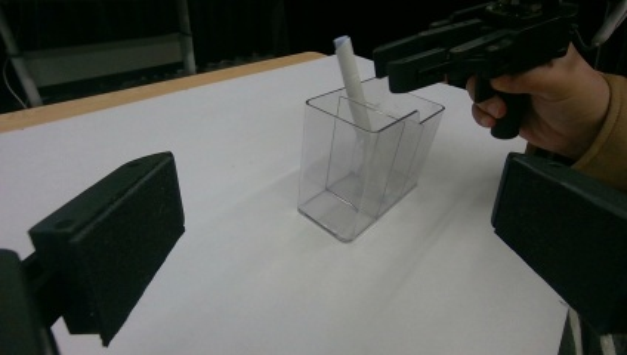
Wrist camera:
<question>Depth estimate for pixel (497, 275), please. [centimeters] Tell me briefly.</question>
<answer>Pixel (497, 275) sits 24.7 cm from the camera.</answer>
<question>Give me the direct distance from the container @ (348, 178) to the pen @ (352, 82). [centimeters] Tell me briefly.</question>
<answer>The actual distance between the container @ (348, 178) and the pen @ (352, 82) is close to 8.5 cm.</answer>
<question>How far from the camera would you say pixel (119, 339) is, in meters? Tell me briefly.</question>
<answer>The z-distance from the camera to pixel (119, 339) is 0.184 m.</answer>
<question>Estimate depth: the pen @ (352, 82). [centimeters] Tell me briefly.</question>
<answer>Along the camera's viewing axis, the pen @ (352, 82) is 26.4 cm out.</answer>
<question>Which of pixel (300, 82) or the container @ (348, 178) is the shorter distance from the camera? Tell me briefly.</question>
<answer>Weighing pixel (300, 82) against the container @ (348, 178) for camera distance, the nearer is the container @ (348, 178).</answer>
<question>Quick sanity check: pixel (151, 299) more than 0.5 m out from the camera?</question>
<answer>No.</answer>
